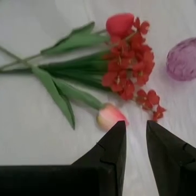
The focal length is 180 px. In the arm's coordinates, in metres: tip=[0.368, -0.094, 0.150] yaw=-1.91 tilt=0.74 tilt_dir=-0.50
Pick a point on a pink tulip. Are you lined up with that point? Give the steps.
Pink tulip: pixel (110, 115)
Going straight down, the gripper lands at: (111, 149)
Gap right in the image ≈ -0.007 m
Gap up in the image ≈ 0.040 m
Image right, in the arm's axes = (cos(yaw), sin(yaw)) = (cos(-1.91), sin(-1.91)) = (-0.333, -0.943)
Image up, in the arm's axes = (-sin(yaw), cos(yaw)) = (0.943, -0.333)
Move = gap right * image right + gap up * image up = -0.007 * (-0.333, -0.943) + 0.040 * (0.943, -0.333) = (0.040, -0.007) m
Target = tip + move = (0.368, -0.094) + (0.040, -0.007) = (0.408, -0.101) m
Distance to move = sqrt(0.040^2 + (-0.007)^2) = 0.041 m
Lined up (within 0.02 m)? 0.041 >= 0.02, so no
